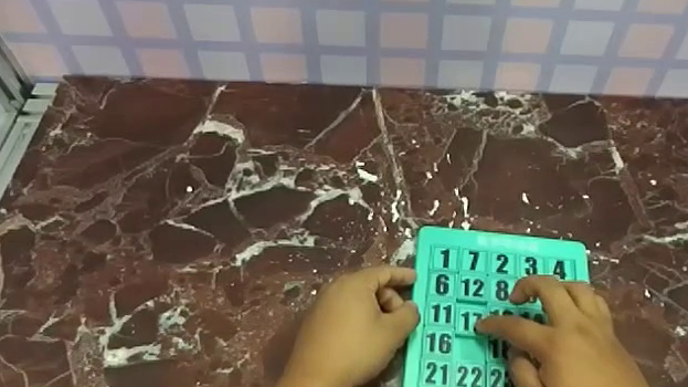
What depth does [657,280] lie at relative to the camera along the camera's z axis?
59.2 cm

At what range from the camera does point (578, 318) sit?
48.6cm

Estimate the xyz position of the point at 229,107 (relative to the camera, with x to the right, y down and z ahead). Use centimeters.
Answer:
(-14.4, -10.9, 77.2)

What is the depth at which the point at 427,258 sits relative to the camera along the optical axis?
61.4cm

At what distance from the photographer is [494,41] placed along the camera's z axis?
72.1cm

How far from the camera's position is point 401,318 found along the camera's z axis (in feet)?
1.710

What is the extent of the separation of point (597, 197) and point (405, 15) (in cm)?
32.0

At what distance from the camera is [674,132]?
2.341 feet

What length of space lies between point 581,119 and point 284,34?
15.68 inches

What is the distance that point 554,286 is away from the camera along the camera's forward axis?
0.510 m

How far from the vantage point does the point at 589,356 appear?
464mm

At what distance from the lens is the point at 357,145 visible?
72.6 centimetres

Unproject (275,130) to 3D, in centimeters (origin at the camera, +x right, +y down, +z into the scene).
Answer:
(-8.3, -7.8, 74.3)

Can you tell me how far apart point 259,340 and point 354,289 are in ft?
0.410

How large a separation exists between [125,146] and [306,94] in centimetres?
22.4

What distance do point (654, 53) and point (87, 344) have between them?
73.4 centimetres

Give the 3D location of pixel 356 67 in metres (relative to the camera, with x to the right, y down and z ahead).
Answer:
(0.018, -0.166, 0.774)
